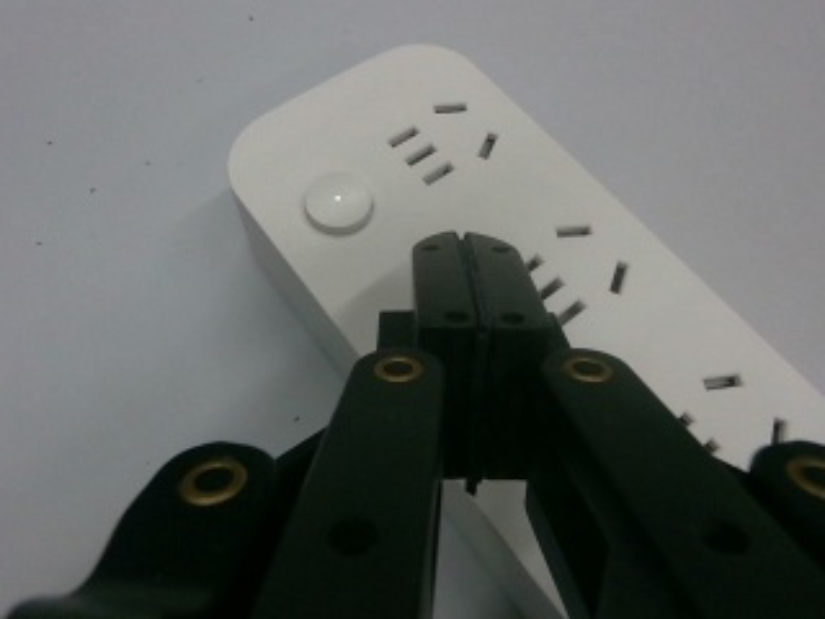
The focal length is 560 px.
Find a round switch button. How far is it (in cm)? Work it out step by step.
Pixel: (339, 205)
Opposite edges: (305, 203), (372, 203)
Apparent size = 372 - 305 = 67 px
Actual size ≈ 1.4 cm
Depth = focal length · actual size / apparent size = 560 · 1.4 / 67 = 11.7 cm
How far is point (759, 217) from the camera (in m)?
0.16
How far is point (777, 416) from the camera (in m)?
0.11
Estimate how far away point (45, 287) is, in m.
0.14
